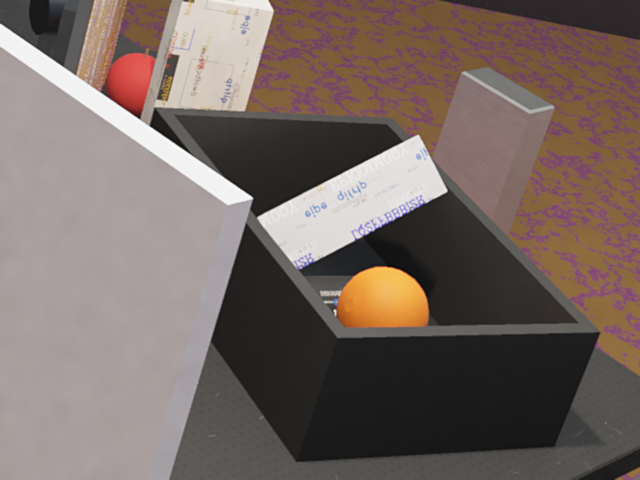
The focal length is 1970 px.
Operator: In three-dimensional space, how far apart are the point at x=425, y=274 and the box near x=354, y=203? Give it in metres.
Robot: A string stretched from the point at x=425, y=274 to the box near x=354, y=203 would measure 0.17 m.
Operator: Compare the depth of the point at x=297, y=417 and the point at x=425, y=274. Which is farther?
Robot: Of the point at x=297, y=417 and the point at x=425, y=274, the one sitting further away is the point at x=425, y=274.
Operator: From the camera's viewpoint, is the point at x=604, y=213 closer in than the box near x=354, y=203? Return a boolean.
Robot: false
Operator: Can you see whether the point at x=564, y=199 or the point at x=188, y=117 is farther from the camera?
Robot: Checking the point at x=564, y=199 against the point at x=188, y=117, the farther from the camera turns out to be the point at x=564, y=199.
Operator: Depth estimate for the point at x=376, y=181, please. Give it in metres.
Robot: Measured from the camera, the point at x=376, y=181 is 1.73 m away.
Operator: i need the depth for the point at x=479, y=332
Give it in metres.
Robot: The image puts the point at x=479, y=332 at a depth of 1.60 m.
